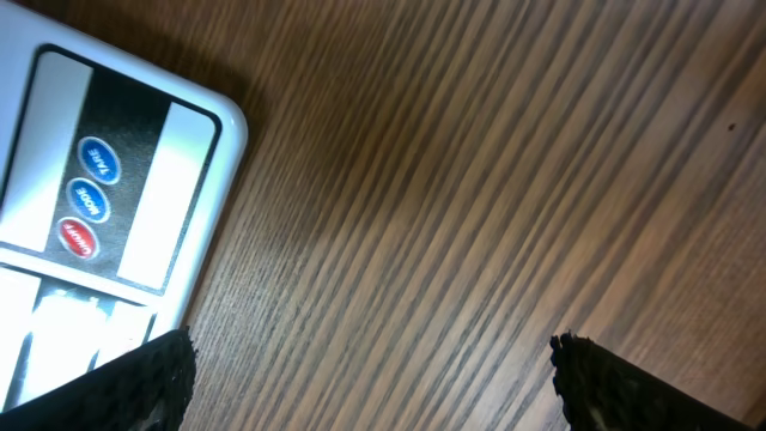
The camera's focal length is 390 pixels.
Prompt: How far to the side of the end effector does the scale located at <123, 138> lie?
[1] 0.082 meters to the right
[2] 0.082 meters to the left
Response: 2

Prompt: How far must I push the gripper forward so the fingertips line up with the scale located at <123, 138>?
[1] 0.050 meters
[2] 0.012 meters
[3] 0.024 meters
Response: 1

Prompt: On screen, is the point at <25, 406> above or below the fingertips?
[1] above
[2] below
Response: 2

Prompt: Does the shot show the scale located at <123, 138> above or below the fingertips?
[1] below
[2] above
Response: 2

